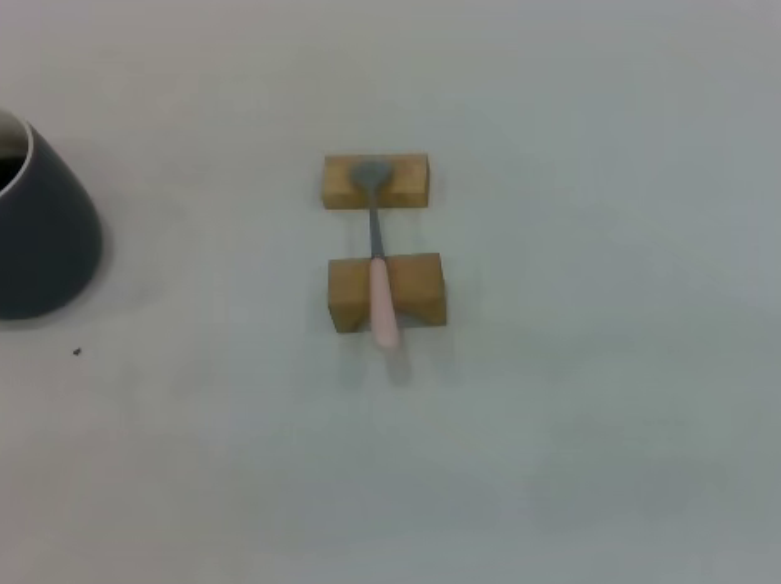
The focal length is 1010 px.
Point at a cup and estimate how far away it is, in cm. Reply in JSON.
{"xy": [27, 228], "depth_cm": 52.7}
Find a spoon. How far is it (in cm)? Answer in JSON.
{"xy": [380, 270], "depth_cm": 54.2}
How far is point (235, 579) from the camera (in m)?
0.49
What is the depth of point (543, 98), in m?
0.66
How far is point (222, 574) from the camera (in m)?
0.49
